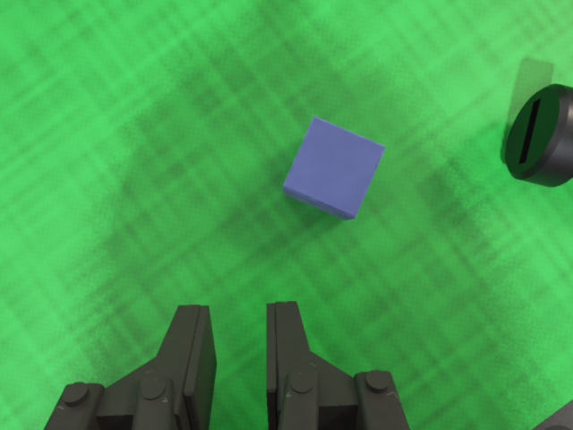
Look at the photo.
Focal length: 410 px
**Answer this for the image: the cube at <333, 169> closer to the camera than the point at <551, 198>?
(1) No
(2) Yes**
2

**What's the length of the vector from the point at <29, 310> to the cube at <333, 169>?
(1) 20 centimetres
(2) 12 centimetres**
2

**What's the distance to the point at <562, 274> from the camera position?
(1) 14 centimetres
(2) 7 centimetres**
1

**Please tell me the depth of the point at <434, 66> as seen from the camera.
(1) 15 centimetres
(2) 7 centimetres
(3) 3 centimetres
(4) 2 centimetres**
1

